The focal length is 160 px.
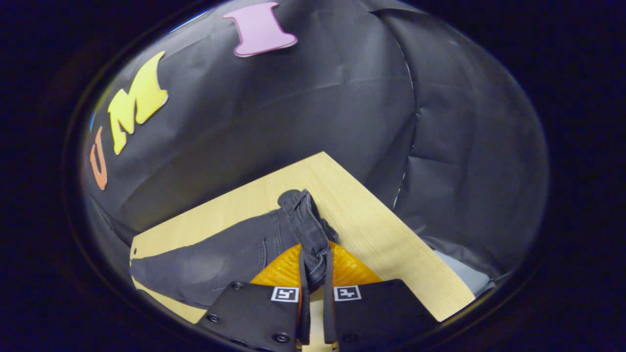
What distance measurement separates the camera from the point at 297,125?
41.4 centimetres

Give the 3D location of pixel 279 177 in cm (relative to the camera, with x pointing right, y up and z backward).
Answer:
(-9.6, 0.8, -41.4)

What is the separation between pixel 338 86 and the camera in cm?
37.5

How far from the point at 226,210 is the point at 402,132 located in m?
0.648

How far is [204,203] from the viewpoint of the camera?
0.432m

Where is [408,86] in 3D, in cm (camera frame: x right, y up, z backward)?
(34.5, 39.2, -39.4)

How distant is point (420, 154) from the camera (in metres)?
0.559

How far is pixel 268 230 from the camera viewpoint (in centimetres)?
24.1

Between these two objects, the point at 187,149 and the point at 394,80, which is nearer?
the point at 187,149

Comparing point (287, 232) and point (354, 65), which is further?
point (354, 65)

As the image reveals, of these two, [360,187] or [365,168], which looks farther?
[365,168]

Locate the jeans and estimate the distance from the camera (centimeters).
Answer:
(230, 254), 20.8 centimeters

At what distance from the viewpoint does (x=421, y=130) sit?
0.492 meters

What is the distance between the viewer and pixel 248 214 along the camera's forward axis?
31.8 cm

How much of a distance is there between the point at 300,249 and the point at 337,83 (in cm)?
46.3

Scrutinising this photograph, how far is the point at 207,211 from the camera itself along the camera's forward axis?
0.364 meters

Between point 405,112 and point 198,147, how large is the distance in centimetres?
68.3

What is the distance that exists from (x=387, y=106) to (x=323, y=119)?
0.759 feet
